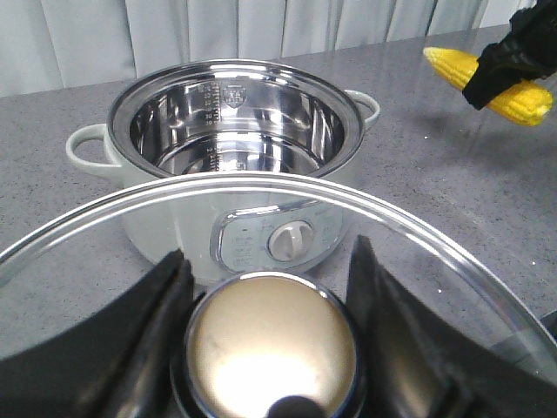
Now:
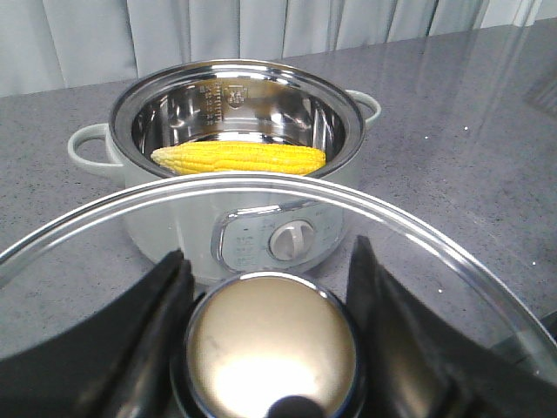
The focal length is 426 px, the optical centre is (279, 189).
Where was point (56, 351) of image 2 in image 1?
on the gripper
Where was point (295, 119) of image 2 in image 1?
[294, 119]
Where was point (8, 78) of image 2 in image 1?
[6, 79]
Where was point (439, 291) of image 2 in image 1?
[439, 291]
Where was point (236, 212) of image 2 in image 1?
[235, 212]
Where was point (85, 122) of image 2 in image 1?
[84, 122]
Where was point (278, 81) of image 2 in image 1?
[276, 81]
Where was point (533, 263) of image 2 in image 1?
[533, 263]
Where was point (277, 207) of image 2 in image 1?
[276, 208]
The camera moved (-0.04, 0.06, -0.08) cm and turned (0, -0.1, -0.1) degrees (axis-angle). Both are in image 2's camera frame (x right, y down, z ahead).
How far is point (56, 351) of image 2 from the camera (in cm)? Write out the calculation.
Same point in image 1: it moves with the camera, so can't triangulate
Depth by eye ≈ 7.0 cm
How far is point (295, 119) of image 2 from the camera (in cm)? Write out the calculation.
Same point in image 1: (294, 119)
Lens distortion: small
With the camera's turn undone = (294, 119) rotated by (0, 0.1, 0.1) degrees = (295, 119)
Parallax in x = 295 - 295 = 0 px, too small to triangulate
Depth by eye ≈ 48.9 cm
